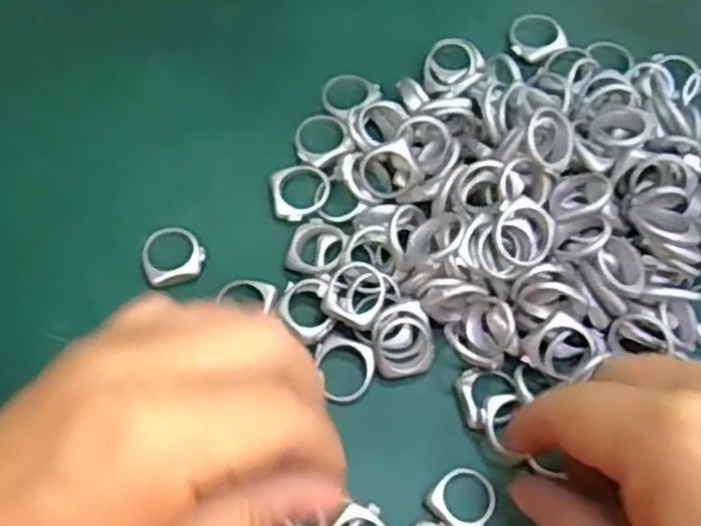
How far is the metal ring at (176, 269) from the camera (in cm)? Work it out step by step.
Opposite edges: (140, 258), (206, 258)
Real size ≈ 2.5 cm
Size in the image = 206 - 140 = 66 px
Focal length ≈ 790 px
Distance from the camera = focal length · real size / size in the image = 790 · 2.5 / 66 = 29.9 cm
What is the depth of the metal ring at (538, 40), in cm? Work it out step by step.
Opposite edges: (507, 39), (567, 39)
Real size ≈ 2.5 cm
Size in the image = 567 - 507 = 60 px
Distance from the camera = focal length · real size / size in the image = 790 · 2.5 / 60 = 32.9 cm
